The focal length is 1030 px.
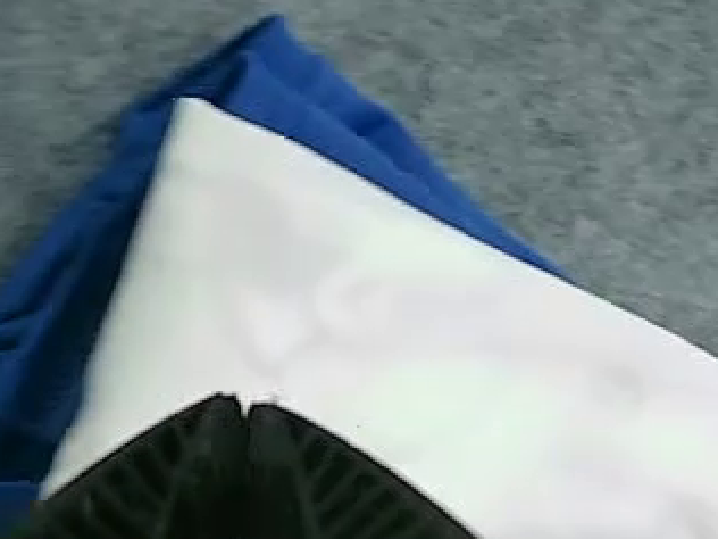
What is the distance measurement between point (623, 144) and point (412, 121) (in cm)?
6.3

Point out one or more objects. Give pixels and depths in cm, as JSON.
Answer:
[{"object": "blue shirt", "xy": [64, 326], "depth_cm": 23.4}, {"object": "white folded shirt", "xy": [403, 385], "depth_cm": 24.0}]

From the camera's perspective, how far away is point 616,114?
299 millimetres

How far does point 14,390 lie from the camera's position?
23.0 centimetres

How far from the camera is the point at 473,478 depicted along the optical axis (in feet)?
0.81

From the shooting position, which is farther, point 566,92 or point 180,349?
point 566,92

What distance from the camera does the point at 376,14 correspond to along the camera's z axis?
0.940ft

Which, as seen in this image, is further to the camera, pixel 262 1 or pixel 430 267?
pixel 262 1

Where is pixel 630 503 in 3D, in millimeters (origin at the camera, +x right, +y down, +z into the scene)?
(67, 58, 258)

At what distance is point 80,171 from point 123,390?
0.07 metres

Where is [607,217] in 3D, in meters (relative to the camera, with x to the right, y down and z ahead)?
(0.070, -0.015, 0.293)

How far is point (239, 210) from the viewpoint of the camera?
221mm

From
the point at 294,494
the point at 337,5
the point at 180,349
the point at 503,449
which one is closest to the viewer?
the point at 294,494

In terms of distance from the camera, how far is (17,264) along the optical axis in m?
0.25

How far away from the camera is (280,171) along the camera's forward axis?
223mm

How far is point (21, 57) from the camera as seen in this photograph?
260 millimetres

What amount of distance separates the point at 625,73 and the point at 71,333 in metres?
0.17
